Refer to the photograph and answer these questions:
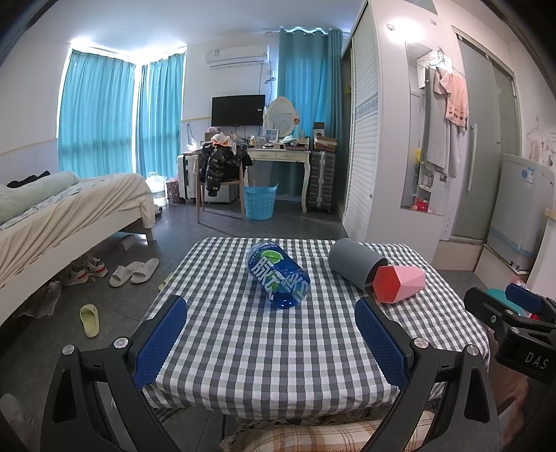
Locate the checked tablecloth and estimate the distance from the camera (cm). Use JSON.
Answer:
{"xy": [264, 340], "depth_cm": 25.7}

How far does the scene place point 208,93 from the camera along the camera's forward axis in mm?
2407

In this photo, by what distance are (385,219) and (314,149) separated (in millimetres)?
1431

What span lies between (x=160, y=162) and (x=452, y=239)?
12.794 ft

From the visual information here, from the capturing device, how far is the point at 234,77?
2263 millimetres

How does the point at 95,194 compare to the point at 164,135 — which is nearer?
the point at 95,194

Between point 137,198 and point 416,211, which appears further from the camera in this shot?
point 137,198

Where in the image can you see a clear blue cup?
[278,274]

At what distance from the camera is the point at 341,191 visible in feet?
7.72

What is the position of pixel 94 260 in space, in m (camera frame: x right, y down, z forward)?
(-1.217, 0.155, 1.110)

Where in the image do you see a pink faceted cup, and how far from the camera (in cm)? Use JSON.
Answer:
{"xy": [400, 283], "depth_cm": 28.3}

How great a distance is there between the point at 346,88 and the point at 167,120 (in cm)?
267.1

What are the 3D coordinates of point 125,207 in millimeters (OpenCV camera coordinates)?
(-1026, -218, 1255)

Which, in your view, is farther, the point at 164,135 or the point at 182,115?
the point at 164,135

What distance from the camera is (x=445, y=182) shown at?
1.03m

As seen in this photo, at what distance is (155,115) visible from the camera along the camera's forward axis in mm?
2708

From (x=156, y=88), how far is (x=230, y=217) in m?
2.68

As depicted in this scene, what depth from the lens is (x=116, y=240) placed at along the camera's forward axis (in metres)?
1.58

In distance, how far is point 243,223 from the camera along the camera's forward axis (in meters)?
2.08

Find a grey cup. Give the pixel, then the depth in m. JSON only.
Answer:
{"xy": [354, 262], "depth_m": 0.348}

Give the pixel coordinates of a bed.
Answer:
[69,211]

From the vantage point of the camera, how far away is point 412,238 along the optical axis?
122.0cm
